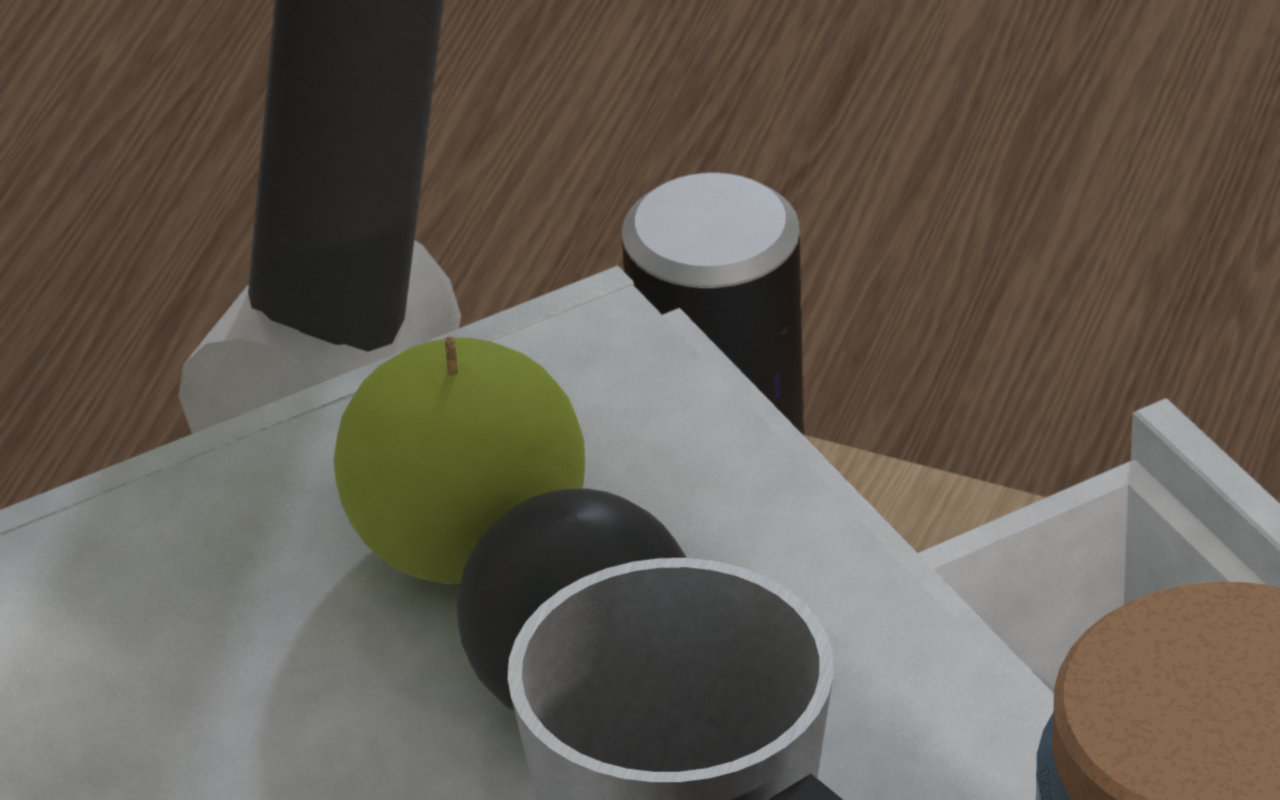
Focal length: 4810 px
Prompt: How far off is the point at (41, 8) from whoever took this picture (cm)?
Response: 286.4

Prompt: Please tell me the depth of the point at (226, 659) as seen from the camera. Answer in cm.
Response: 116.8

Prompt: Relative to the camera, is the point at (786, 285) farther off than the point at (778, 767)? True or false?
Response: true

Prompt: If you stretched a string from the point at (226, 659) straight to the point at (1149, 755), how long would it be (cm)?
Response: 31.2

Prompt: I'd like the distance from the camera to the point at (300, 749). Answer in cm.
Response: 114.3

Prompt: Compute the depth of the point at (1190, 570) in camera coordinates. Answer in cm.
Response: 139.1

